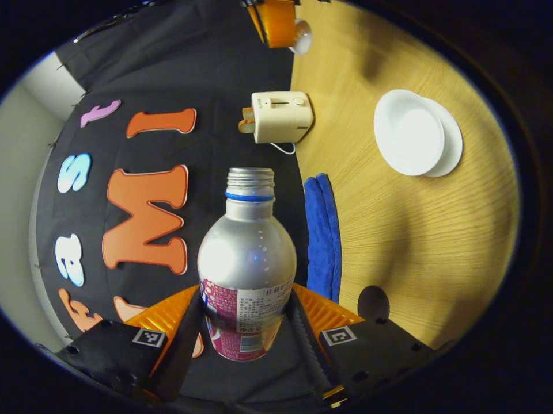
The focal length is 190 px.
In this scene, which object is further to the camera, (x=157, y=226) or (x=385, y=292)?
(x=157, y=226)

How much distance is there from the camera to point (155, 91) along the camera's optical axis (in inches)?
18.92

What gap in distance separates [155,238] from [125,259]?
11.3cm

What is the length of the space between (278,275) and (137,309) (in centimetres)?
48.2

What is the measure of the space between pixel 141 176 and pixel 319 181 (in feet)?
1.53

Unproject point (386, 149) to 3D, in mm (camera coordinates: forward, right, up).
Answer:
(202, 149, 85)

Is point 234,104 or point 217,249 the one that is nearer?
point 217,249

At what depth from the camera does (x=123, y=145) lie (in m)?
0.44

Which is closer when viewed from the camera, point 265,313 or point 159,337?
point 159,337

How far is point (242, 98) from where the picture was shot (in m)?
0.57

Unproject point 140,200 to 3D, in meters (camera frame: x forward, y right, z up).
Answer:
(0.389, -0.353, 0.021)

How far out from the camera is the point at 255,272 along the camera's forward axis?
0.277 feet

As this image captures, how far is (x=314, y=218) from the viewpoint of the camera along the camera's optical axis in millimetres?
394

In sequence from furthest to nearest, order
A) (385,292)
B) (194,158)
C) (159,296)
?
(194,158)
(159,296)
(385,292)

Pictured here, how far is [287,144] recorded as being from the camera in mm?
581

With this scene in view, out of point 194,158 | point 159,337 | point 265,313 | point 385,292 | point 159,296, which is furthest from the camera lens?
point 194,158

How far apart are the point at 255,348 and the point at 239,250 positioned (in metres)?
0.10

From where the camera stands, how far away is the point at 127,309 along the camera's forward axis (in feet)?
0.96

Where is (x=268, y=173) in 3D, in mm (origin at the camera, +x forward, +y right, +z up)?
(94, -4, 20)

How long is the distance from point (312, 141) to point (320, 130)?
0.05 m

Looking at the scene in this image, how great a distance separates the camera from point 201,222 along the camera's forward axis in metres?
0.42

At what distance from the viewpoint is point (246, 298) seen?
85 mm

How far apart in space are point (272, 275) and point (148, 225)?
42.6cm
